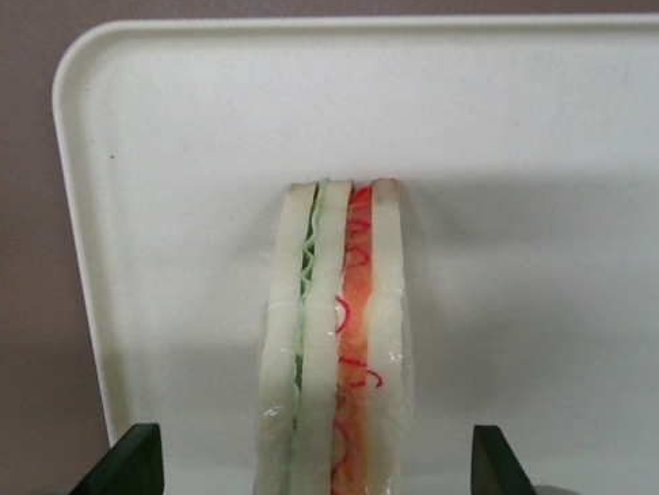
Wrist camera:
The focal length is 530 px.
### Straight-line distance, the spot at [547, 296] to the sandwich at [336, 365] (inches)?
About 4.6 in

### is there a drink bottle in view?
No, there's no bottle in view.

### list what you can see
Wrapped sandwich, white tray, brown surface, dark gripper fingers.

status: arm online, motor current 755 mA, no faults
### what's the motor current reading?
755 mA

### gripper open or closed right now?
Open.

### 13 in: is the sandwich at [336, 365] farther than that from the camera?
No

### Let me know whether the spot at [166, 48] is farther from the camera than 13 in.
No

